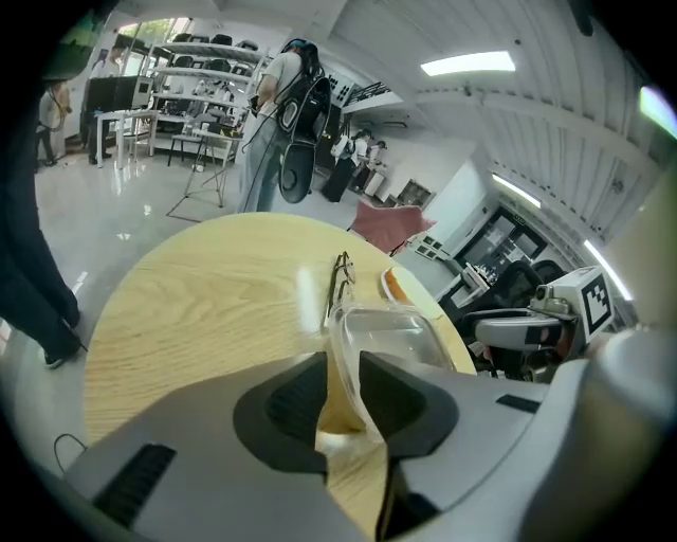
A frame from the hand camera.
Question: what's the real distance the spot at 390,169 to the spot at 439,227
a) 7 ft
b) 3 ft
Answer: a) 7 ft

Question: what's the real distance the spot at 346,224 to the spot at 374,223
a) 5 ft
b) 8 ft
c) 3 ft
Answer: c) 3 ft

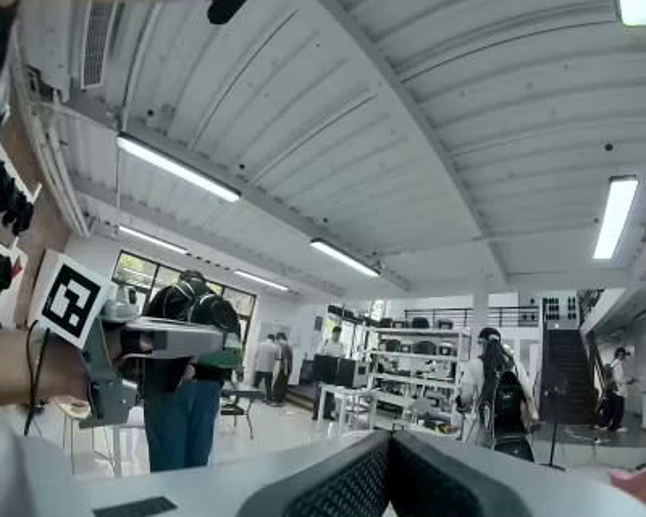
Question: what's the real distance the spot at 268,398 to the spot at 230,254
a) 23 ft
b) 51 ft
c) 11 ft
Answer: c) 11 ft

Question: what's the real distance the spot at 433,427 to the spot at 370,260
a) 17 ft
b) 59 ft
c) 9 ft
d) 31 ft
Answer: c) 9 ft

